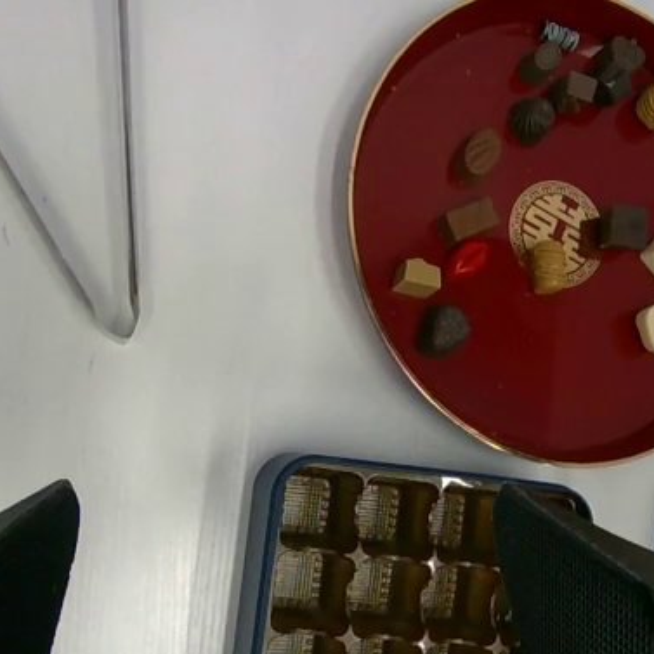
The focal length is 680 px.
The chocolate near column 531, row 117 is roughly 0.027 m across.
The distance from the camera to the tan cube near column 415, row 278 is 0.396 m.
From where the picture was taken, the chocolate near column 531, row 117 is about 0.425 m away.
